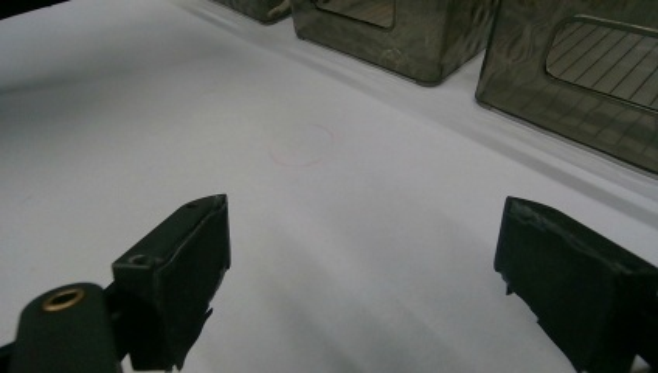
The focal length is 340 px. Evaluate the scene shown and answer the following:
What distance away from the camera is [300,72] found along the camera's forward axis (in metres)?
0.261

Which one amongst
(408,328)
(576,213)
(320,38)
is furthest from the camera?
(320,38)

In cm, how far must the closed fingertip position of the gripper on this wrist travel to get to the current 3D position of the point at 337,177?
7.3

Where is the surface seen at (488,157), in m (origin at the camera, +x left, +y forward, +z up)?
(-0.087, 0.182, 0.016)

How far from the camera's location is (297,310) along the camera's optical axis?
0.138 meters

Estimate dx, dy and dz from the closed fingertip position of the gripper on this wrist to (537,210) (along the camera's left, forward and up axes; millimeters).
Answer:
(-42, -31, 3)

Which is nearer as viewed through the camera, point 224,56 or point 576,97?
point 576,97

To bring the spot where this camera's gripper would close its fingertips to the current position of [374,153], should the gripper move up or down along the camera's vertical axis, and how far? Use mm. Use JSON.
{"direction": "up", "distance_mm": 28}

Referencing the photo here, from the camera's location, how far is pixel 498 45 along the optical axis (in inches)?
7.23

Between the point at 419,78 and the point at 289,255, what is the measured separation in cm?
15.5

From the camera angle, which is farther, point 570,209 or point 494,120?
point 494,120

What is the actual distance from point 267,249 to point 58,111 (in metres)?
0.228

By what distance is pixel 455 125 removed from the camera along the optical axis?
20.1 centimetres

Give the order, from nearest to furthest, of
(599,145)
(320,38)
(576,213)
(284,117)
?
1. (576,213)
2. (599,145)
3. (284,117)
4. (320,38)

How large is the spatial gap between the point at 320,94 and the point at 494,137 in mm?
117

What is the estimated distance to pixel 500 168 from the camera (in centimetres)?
17.5

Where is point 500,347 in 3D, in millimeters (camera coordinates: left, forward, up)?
(-63, 121, -58)

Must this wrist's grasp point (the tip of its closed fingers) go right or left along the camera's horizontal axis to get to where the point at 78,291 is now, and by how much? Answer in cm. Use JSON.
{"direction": "left", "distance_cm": 5.4}

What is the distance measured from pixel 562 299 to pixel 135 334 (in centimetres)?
8.6

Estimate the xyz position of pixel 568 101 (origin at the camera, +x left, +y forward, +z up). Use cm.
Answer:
(-12.5, 17.3, 4.4)

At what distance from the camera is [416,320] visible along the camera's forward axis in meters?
0.130

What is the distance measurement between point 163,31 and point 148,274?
14.22 inches

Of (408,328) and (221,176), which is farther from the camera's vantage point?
(221,176)

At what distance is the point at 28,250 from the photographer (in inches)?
6.85

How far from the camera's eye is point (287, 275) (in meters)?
0.149

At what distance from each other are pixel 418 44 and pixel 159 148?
18.1cm

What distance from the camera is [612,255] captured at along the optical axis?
63mm
